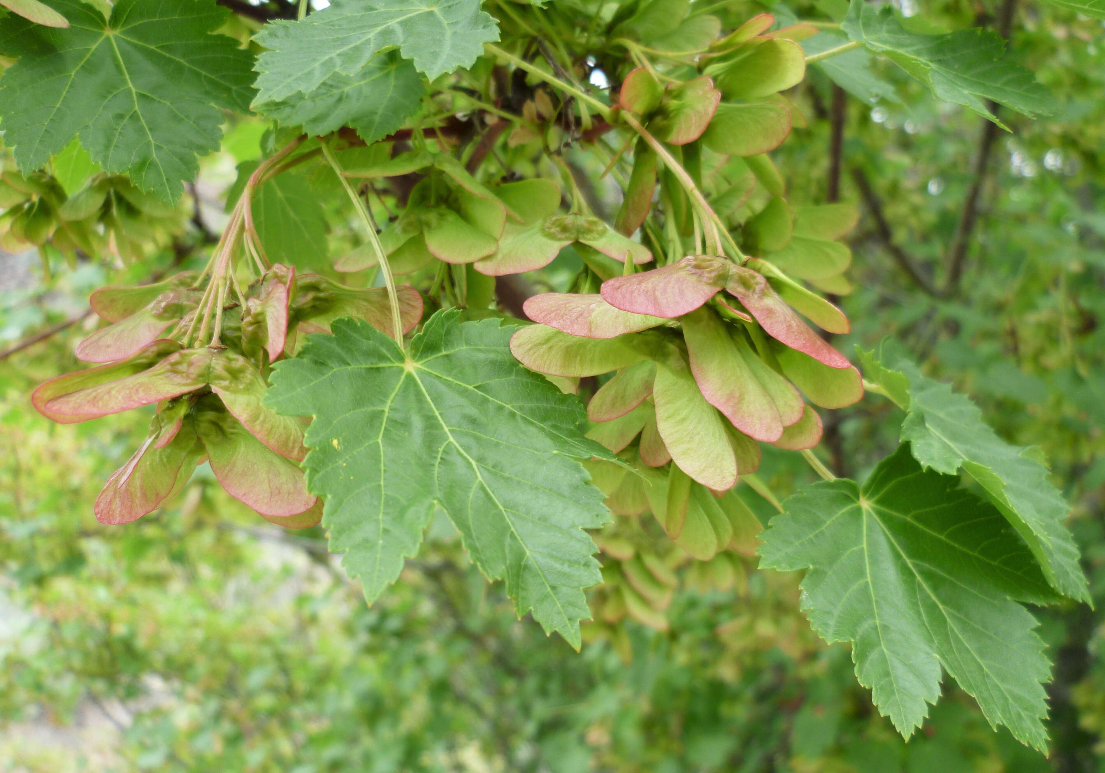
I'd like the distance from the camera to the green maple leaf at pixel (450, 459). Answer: The camera is separated from the green maple leaf at pixel (450, 459) by 231 mm.
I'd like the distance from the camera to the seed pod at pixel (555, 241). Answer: The camera is separated from the seed pod at pixel (555, 241) by 251 mm.
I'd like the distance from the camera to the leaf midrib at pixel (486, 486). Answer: The camera is separated from the leaf midrib at pixel (486, 486) by 226 mm.
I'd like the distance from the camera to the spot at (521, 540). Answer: The camera is separated from the spot at (521, 540) by 219 mm.
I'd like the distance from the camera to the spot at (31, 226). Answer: The camera is separated from the spot at (31, 226) by 332 mm.
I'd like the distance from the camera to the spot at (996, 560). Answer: The camera is separated from the spot at (996, 560) by 263 mm.
